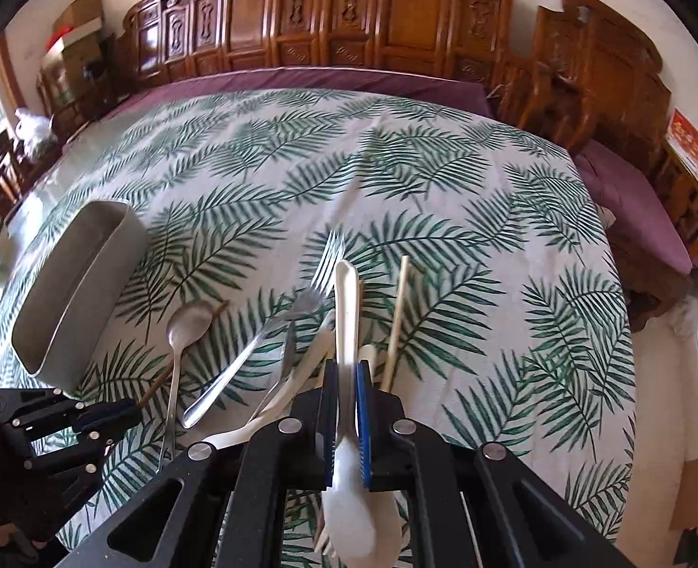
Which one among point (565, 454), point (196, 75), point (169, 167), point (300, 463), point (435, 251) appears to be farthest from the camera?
point (196, 75)

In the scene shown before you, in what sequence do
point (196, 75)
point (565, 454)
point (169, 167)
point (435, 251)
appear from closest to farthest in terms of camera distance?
point (565, 454) < point (435, 251) < point (169, 167) < point (196, 75)

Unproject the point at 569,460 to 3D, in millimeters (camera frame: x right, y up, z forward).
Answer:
(182, -141, 151)

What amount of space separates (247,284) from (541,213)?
0.343 metres

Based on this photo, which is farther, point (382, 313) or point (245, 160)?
point (245, 160)

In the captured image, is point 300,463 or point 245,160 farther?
point 245,160

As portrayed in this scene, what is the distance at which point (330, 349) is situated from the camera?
0.209 metres

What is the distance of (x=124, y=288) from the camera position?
239mm

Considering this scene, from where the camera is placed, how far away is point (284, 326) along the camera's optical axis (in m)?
0.219

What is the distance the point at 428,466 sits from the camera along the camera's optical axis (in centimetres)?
6.0

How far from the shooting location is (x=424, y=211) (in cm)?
28.6

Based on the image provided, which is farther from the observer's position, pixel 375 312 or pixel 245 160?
pixel 245 160

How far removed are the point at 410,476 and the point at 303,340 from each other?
6.28 inches

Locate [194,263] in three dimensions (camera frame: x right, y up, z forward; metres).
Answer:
(-0.151, 0.022, 0.254)

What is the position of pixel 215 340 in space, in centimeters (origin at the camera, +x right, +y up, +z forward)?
(-10.7, -4.4, 21.3)

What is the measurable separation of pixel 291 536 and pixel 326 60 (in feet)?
4.356

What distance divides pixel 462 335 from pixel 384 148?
10.33 inches

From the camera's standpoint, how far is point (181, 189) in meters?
0.319

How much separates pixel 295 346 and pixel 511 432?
0.585ft

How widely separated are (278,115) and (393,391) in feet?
1.475

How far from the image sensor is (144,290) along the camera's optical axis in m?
0.239

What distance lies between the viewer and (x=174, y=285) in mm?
240

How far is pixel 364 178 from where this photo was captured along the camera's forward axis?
31.4 centimetres
